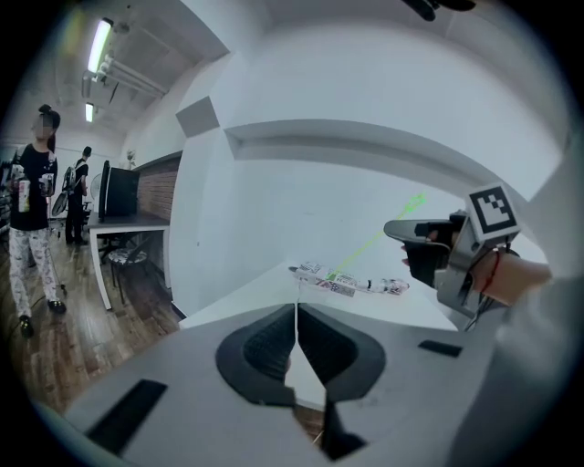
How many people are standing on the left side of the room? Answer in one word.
Two
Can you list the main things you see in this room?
There are people, a desk, a chair, ceiling lights, a white table, a green stick, and a gripper with a black and white marker.
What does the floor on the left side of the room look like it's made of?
Brown wood planks
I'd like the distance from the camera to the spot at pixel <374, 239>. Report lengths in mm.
628mm
